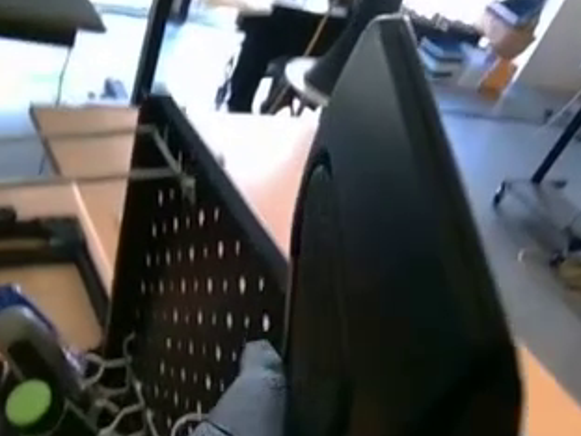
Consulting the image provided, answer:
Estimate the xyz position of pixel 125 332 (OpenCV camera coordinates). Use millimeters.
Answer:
(-117, 82, 422)

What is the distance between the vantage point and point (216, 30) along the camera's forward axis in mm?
3742

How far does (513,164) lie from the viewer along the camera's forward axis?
395.5 centimetres

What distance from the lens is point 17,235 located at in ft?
2.59

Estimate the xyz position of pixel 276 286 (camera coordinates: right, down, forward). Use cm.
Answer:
(-0.6, 2.8, 24.7)

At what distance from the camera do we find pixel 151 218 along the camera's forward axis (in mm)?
369

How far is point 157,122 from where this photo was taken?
1.054ft

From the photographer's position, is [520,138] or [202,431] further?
[520,138]

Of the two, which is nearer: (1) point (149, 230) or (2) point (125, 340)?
(1) point (149, 230)

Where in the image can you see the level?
(390, 265)

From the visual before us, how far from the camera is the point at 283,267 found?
0.24m

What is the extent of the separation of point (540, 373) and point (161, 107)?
0.88m

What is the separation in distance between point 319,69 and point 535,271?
164.0 cm

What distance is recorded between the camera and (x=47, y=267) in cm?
77.7

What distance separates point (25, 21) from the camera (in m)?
0.91

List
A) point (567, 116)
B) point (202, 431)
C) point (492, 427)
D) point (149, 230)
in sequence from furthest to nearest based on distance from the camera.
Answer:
point (567, 116) → point (149, 230) → point (202, 431) → point (492, 427)

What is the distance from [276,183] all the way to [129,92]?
179.7 cm

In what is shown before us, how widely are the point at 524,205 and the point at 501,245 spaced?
1.699ft
